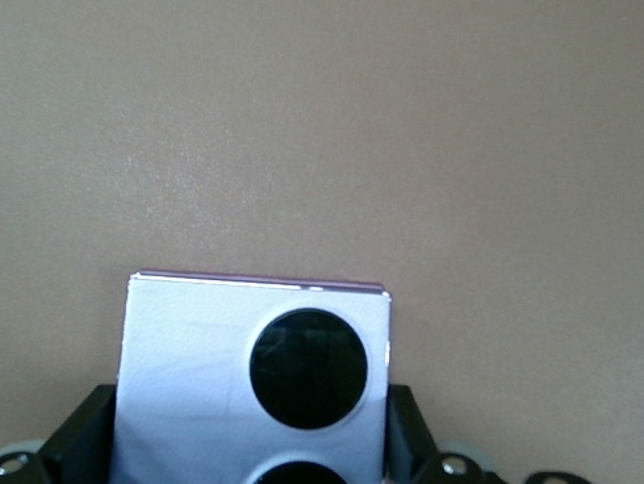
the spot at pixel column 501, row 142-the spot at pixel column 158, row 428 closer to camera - The spot at pixel column 158, row 428.
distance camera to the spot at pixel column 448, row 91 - 17.6 cm.
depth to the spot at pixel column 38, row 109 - 16.1 cm.
